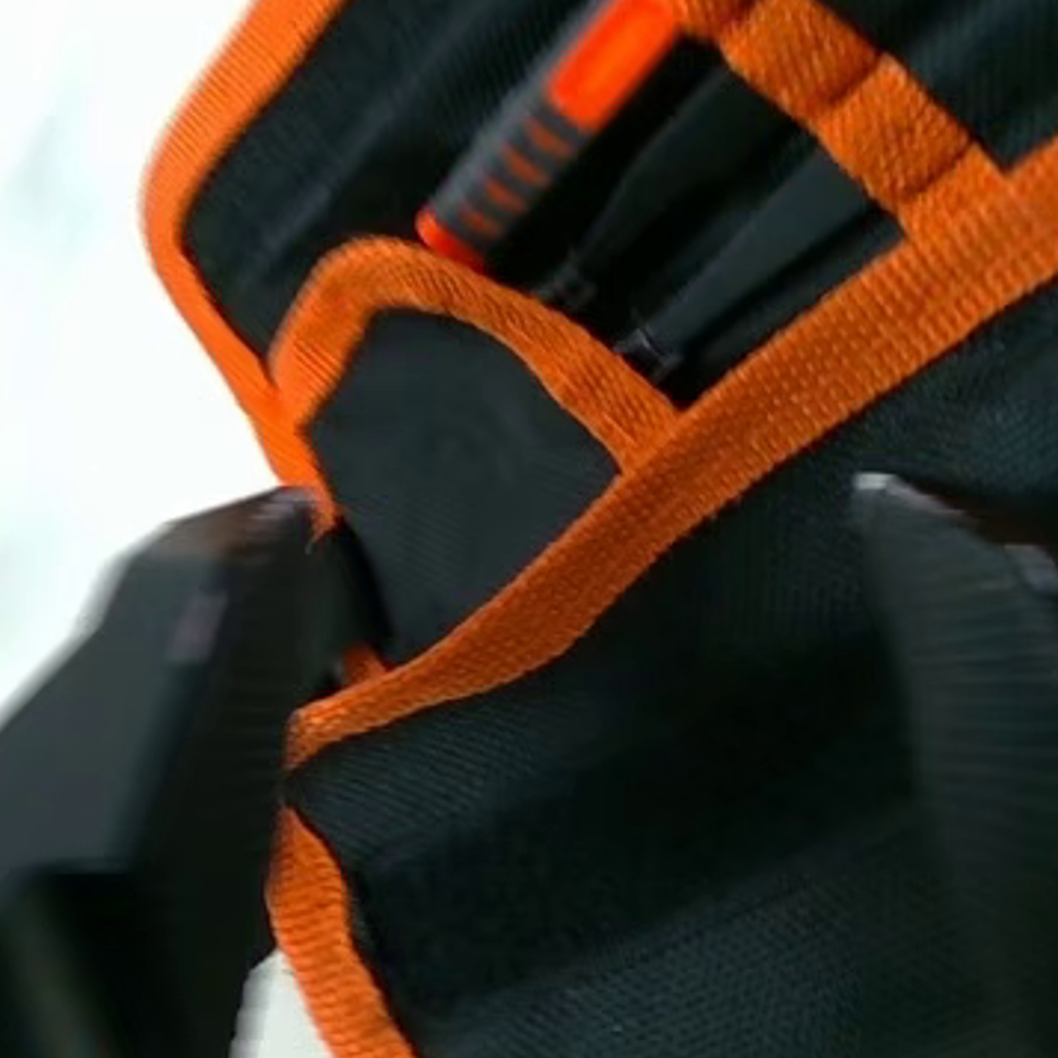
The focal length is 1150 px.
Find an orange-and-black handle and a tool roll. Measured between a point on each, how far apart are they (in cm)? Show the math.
Orange-and-black handle: at (606, 54), depth ≈ 11.4 cm
Tool roll: at (709, 134), depth ≈ 11.2 cm
Gap across the image ≈ 1.3 cm
Depth gap = 11.4 − 11.2 = 0.2 cm
Distance = √(gap across the image² + depth gap²) = √(1.3² + 0.2²) = 1.3 cm
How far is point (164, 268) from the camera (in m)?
0.168
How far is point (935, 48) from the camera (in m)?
0.098
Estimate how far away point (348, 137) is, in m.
0.143
